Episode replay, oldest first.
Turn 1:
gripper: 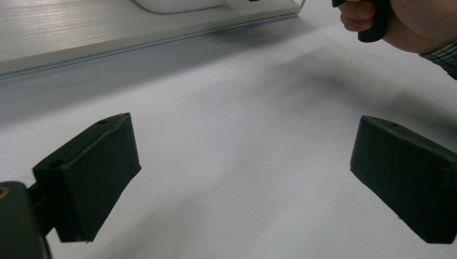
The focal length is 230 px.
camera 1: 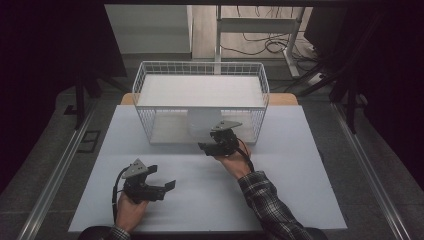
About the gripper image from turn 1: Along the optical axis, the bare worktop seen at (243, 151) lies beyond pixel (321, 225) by 2.3cm.
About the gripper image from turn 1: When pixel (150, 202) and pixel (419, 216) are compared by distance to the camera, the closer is pixel (419, 216).
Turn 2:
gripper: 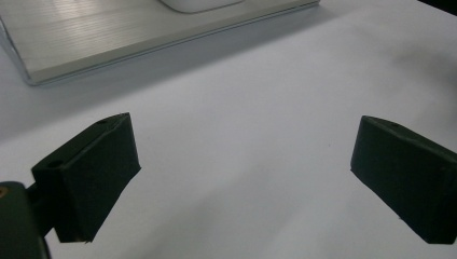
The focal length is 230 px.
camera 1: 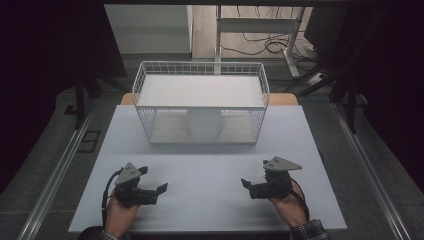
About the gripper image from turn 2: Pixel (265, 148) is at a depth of 17.8cm.
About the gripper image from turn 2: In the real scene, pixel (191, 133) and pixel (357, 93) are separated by 17.7cm, point to point.
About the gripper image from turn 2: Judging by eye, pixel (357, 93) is 23.9cm from the camera.
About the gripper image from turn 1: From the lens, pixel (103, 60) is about 19.6cm away.
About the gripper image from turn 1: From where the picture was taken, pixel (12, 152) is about 13.0cm away.
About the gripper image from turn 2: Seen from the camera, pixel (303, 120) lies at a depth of 20.3cm.
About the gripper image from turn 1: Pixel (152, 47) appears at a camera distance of 22.4cm.
